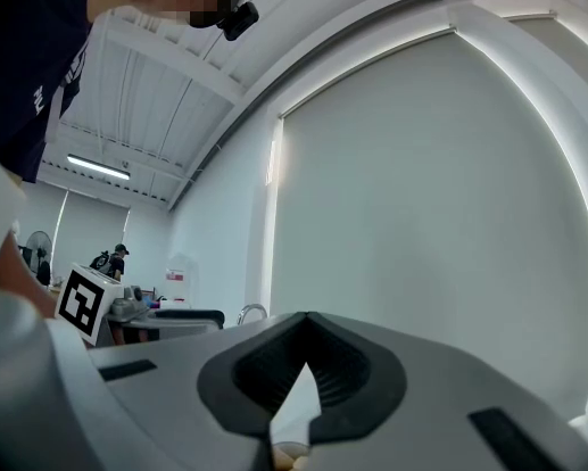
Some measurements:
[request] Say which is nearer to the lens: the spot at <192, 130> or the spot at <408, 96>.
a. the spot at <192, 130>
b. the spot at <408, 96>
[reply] b
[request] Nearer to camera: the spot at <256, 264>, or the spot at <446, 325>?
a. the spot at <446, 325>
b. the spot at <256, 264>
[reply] a
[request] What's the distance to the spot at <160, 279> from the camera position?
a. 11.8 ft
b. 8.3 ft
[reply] a
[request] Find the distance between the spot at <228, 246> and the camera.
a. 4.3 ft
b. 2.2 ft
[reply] a
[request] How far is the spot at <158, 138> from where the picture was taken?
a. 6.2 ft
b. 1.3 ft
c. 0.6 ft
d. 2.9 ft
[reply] a
